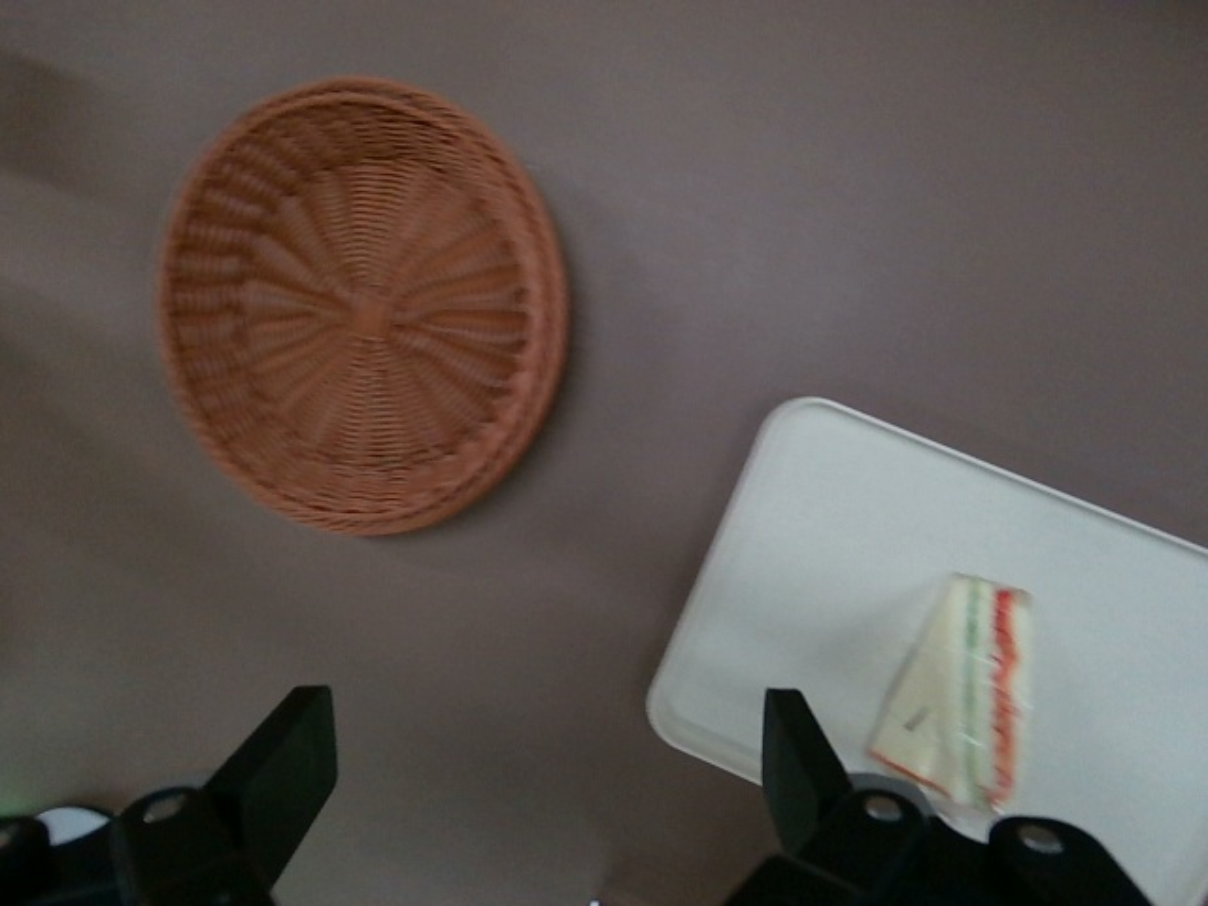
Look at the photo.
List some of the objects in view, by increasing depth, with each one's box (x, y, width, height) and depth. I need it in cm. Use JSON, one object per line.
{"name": "white tray", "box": [647, 398, 561, 508], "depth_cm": 49.3}
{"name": "brown wicker basket", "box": [159, 79, 409, 455], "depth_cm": 52.1}

